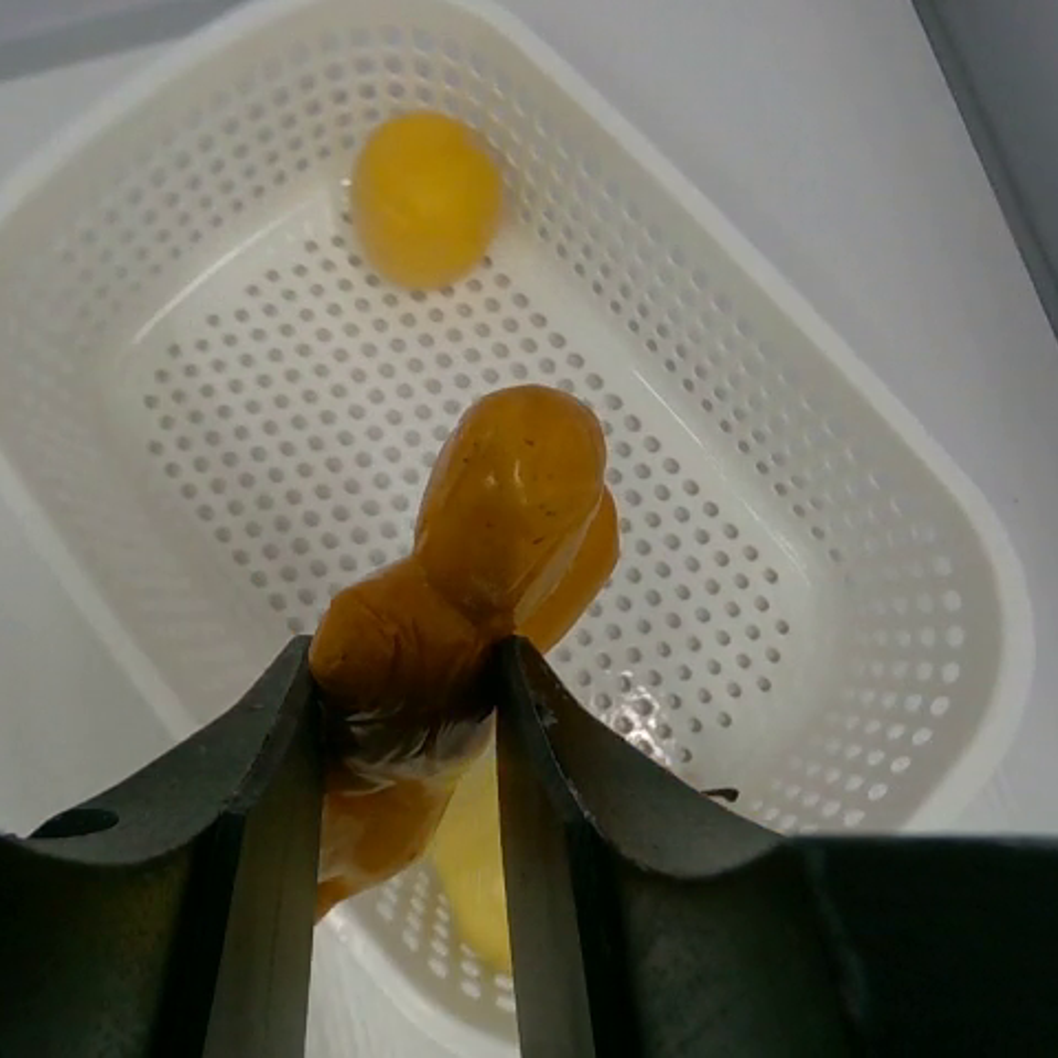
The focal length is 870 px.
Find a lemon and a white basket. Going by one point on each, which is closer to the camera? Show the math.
Lemon: pixel (424, 175), depth ≈ 31.7 cm
White basket: pixel (203, 402), depth ≈ 36.1 cm
Compare the depths: 31.7 < 36.1
Answer: lemon
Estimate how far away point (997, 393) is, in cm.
36.5
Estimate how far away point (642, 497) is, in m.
0.351
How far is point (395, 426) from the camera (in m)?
0.358
